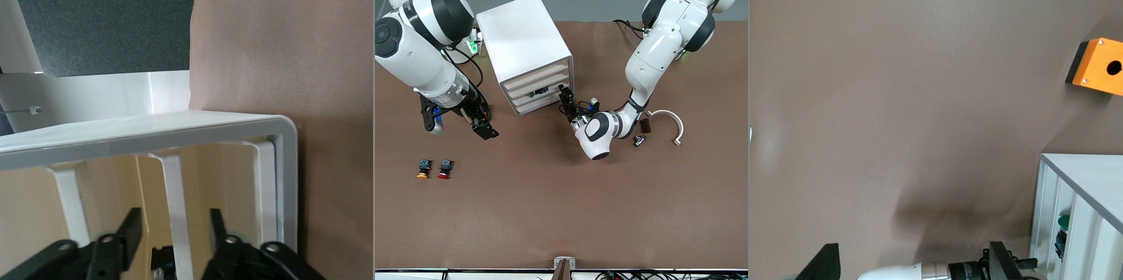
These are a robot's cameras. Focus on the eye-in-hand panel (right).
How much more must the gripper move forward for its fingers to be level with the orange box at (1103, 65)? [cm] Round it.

About 24 centimeters along the axis.

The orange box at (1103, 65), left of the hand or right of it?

My answer: right.

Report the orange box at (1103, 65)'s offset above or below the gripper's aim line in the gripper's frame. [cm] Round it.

I'd say 17 centimeters up.

